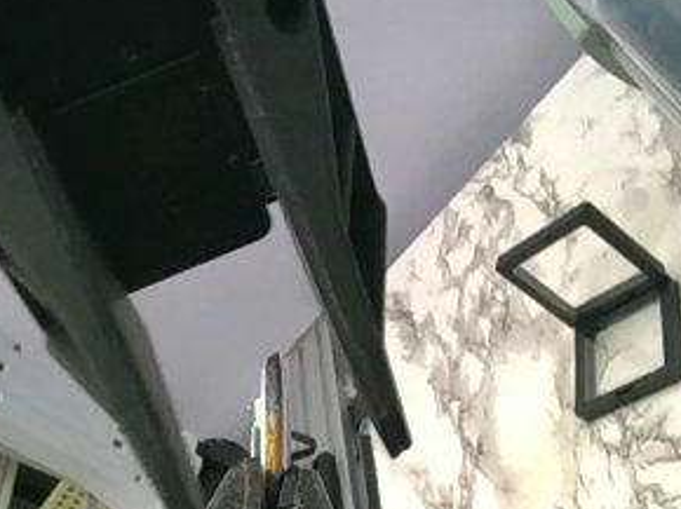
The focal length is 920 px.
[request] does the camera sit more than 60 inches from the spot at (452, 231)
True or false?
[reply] false
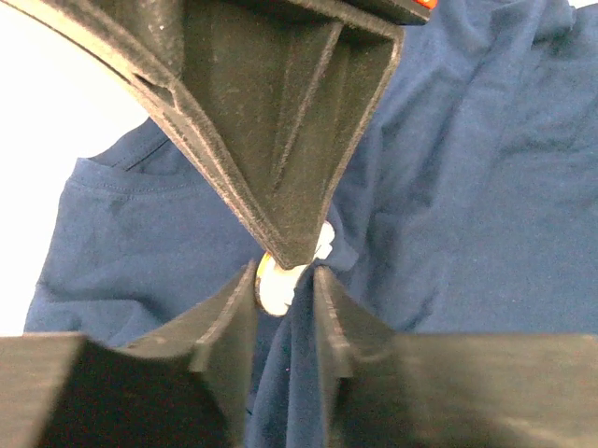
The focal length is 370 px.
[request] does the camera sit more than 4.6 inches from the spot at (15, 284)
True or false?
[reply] true
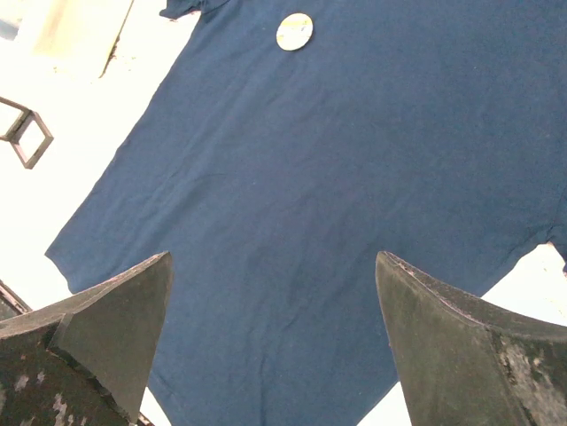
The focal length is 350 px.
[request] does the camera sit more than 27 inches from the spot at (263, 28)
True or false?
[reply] false
